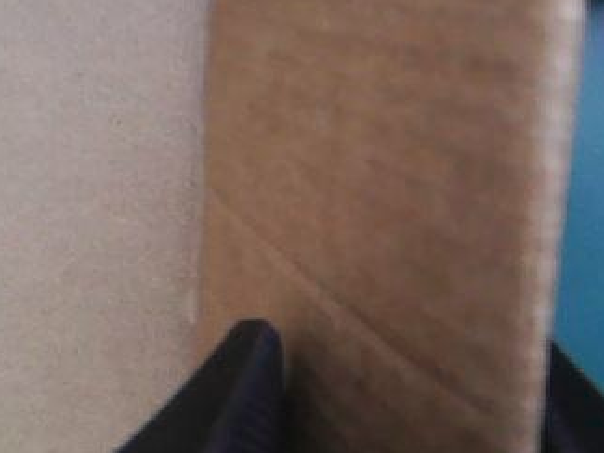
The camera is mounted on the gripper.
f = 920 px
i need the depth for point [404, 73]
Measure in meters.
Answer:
0.100 m
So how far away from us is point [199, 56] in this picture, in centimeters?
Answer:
17.4 cm
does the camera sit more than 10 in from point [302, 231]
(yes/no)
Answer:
no
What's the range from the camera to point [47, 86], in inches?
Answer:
7.0 in
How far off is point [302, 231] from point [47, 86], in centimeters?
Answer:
7.4 cm
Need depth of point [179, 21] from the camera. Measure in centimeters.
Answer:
17.4 cm
